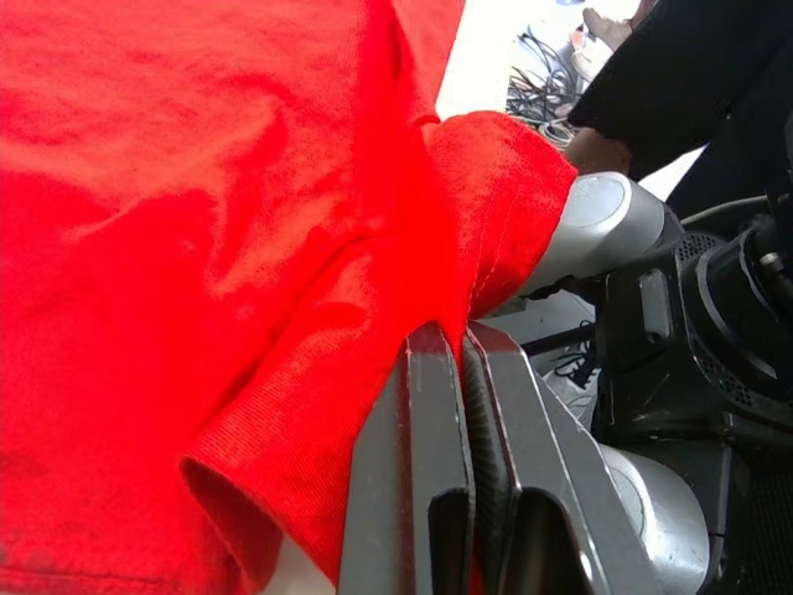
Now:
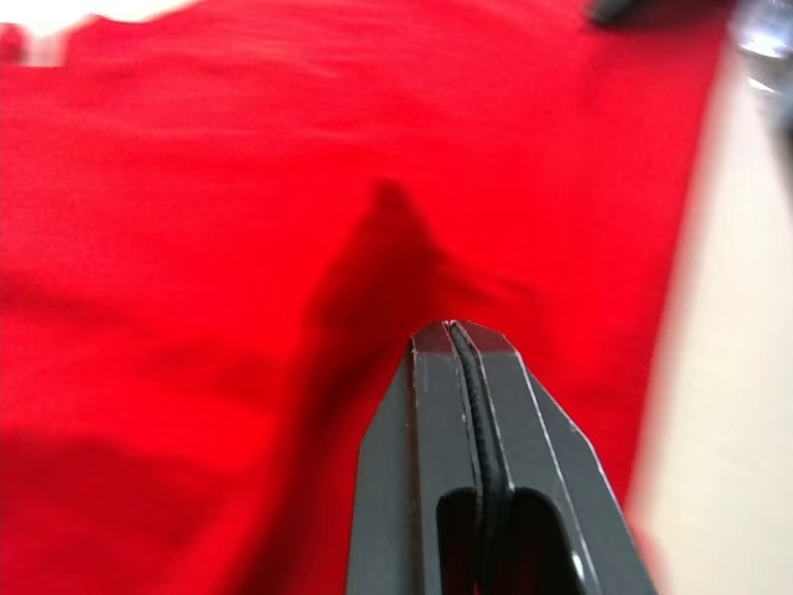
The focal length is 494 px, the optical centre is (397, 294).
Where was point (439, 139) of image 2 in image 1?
out of view
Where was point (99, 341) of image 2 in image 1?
out of view
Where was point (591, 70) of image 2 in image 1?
out of view
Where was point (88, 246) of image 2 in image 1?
out of view
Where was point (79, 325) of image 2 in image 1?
out of view
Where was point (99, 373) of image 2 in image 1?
out of view
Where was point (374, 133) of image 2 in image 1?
out of view
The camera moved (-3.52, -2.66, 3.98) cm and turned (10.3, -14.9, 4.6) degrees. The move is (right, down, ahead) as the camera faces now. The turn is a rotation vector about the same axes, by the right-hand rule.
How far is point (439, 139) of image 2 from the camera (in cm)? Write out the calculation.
Same point in image 1: out of view, so can't triangulate
Depth ≈ 19.5 cm
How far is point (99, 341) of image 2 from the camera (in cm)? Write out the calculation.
Same point in image 1: out of view, so can't triangulate
Depth ≈ 13.9 cm
